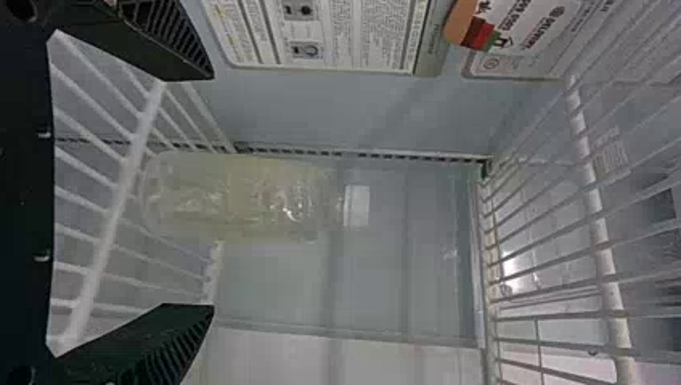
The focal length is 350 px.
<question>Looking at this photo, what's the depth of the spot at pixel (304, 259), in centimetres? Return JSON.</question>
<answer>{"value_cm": 37.7}</answer>
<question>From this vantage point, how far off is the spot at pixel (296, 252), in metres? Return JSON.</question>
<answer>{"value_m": 0.379}</answer>
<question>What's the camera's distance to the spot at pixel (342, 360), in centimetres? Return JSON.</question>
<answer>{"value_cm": 33.0}</answer>
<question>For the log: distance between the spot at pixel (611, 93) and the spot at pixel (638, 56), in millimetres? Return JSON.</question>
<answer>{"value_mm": 24}</answer>
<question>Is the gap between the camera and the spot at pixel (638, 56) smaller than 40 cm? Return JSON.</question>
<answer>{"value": true}</answer>
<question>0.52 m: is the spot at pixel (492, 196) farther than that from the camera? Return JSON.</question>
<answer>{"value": false}</answer>
